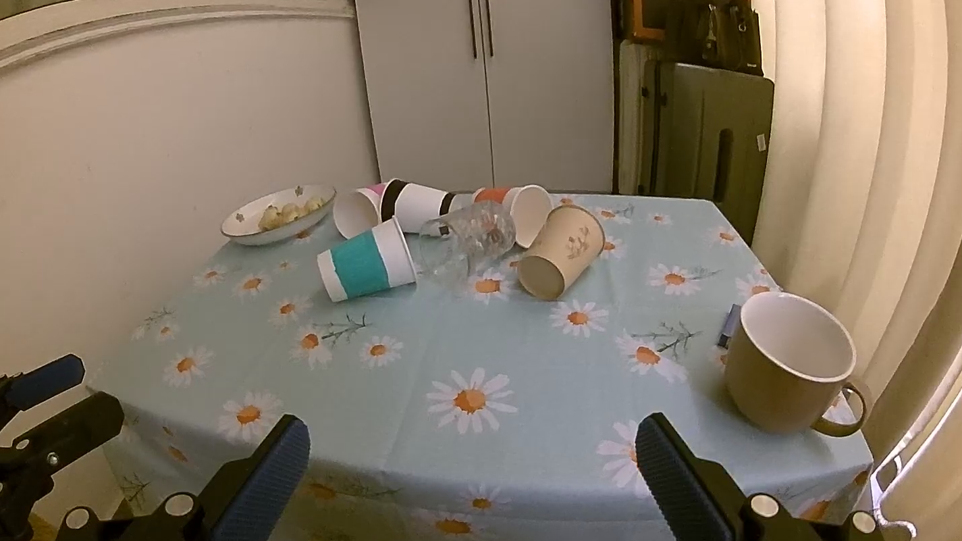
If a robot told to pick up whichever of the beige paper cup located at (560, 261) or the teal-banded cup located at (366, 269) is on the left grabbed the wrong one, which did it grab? the beige paper cup
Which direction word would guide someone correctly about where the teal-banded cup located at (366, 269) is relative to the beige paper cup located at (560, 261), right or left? left
